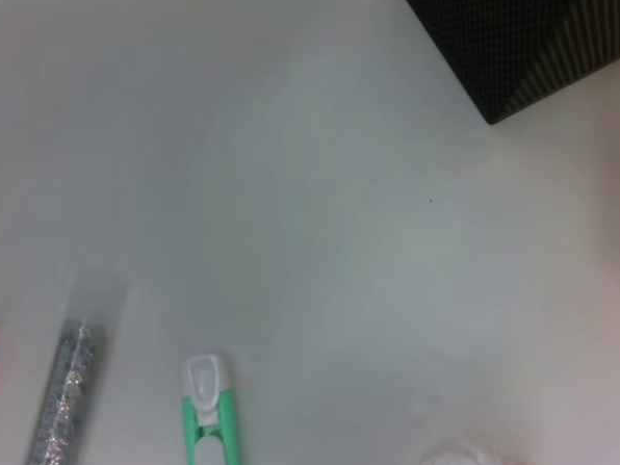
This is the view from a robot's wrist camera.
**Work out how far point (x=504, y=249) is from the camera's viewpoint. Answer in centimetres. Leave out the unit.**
21.6

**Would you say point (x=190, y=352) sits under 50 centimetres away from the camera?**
Yep.

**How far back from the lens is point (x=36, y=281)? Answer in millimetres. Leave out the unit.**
217

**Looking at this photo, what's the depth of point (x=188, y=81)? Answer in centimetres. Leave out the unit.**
23.5

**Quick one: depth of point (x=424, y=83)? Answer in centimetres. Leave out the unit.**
23.2

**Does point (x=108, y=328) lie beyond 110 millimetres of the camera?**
Yep.

